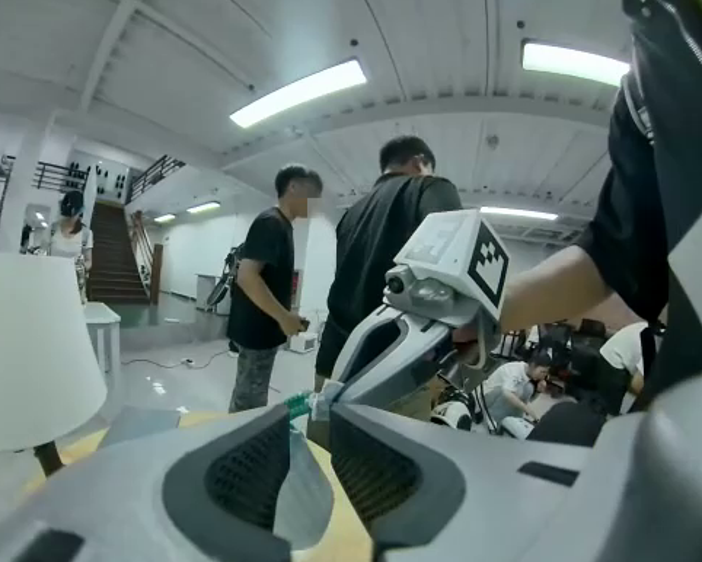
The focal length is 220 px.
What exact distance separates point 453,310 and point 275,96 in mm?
1987

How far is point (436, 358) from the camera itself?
0.525 feet

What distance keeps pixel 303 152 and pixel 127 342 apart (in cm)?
347.8

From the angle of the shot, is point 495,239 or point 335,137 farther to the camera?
point 335,137

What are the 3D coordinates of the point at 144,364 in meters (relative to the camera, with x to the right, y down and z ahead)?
(-2.274, 0.935, 1.688)

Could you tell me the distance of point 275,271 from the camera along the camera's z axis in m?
0.913

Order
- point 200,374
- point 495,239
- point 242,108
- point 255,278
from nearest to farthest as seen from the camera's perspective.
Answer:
point 495,239 → point 255,278 → point 242,108 → point 200,374

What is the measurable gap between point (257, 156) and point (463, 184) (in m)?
3.079

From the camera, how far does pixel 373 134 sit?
238.2 cm

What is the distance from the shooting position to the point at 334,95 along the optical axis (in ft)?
5.923

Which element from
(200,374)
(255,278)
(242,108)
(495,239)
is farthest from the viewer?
(200,374)

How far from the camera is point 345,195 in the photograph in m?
4.201

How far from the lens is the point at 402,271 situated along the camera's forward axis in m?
0.199

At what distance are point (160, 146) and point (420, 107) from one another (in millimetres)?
2996

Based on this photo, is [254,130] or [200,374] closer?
[200,374]

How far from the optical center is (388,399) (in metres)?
0.152

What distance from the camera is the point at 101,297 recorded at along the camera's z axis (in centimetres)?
249.9

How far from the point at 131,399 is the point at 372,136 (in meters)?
3.635

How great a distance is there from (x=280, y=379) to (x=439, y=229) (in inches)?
105.46

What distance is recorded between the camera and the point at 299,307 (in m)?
3.650

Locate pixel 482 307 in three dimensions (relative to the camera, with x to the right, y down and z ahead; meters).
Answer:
(0.100, 0.019, 0.159)

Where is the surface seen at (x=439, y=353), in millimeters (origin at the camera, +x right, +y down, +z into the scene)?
(68, 53, 161)

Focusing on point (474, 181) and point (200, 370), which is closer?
point (200, 370)
